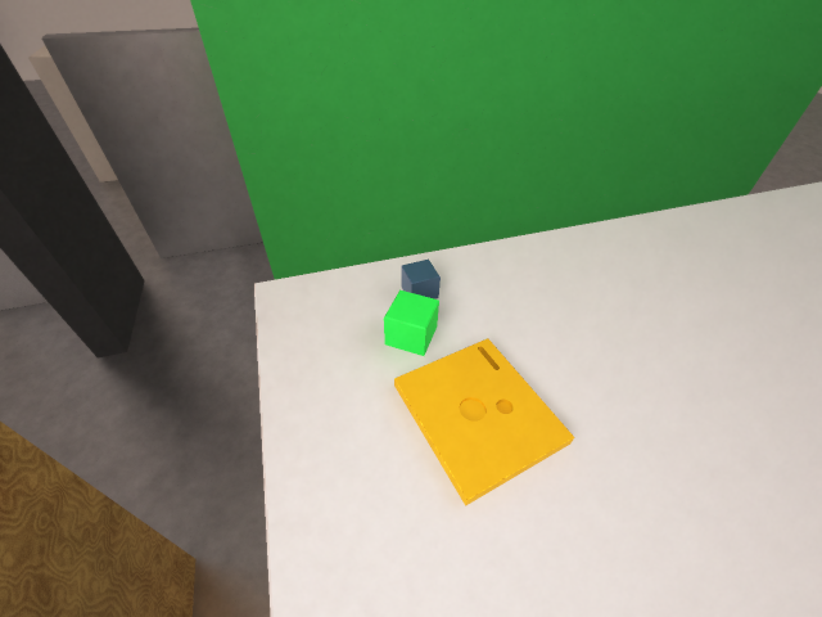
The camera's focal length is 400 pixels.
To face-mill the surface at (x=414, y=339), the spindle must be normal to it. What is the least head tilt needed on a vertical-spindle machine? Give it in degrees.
90
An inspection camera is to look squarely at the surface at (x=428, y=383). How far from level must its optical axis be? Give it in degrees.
90
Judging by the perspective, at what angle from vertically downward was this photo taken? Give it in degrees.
45
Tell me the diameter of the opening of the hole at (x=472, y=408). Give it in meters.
0.02
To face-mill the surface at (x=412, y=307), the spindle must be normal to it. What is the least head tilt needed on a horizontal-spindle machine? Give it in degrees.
90
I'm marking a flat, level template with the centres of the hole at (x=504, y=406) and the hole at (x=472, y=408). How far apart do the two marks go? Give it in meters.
0.03
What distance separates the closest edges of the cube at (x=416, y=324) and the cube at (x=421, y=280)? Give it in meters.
0.02
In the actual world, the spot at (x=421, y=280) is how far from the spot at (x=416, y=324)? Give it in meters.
0.07
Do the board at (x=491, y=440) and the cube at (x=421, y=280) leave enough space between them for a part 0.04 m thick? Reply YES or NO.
YES
